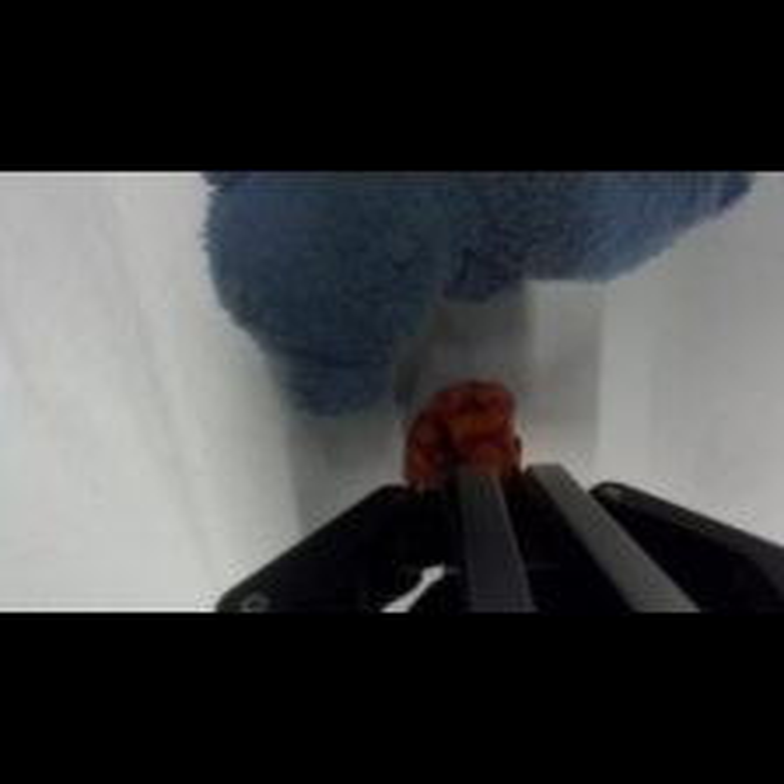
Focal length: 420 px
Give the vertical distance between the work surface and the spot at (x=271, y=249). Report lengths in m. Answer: 0.072
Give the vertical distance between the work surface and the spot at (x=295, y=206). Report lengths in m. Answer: 0.070
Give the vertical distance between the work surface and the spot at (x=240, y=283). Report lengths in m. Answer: 0.070
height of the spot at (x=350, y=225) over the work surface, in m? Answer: 0.070
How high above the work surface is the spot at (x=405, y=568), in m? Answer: 0.078
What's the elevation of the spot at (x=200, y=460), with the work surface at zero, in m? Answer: 0.000
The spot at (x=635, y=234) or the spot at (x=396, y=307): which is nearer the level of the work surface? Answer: spot at (x=635, y=234)
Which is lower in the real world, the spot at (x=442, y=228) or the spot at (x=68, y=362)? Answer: spot at (x=68, y=362)
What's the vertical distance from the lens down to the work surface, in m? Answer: 0.170
